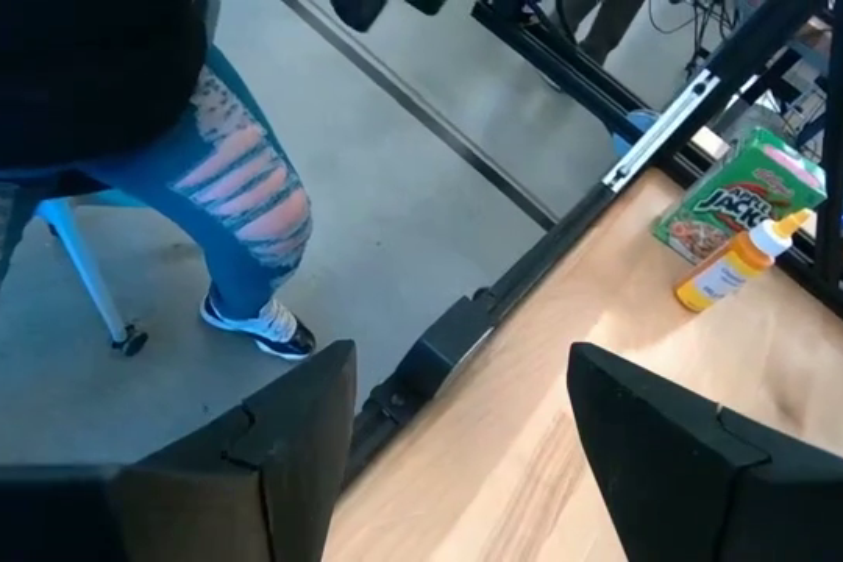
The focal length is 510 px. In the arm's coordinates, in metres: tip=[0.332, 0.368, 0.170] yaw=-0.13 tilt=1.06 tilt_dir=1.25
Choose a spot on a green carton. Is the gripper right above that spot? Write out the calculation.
Green carton: at (737, 197)
Where the gripper would land: (315, 540)
Gap right in the picture ≈ 0.320 m
Gap up in the picture ≈ 0.279 m
Picture right, in the arm's axes = (cos(yaw), sin(yaw)) = (cos(-0.13), sin(-0.13)) = (0.992, -0.130)
Picture up, in the arm's axes = (-sin(yaw), cos(yaw)) = (0.130, 0.992)
Move = gap right × picture right + gap up × picture up = 0.320 × (0.992, -0.130) + 0.279 × (0.130, 0.992) = (0.354, 0.235) m
Goal = tip + move = (0.332, 0.368) + (0.354, 0.235) = (0.686, 0.603) m
Length of the move = √(0.354² + 0.235²) = 0.425 m
Lined up (within 0.02 m)? 0.425 ≥ 0.02, so no
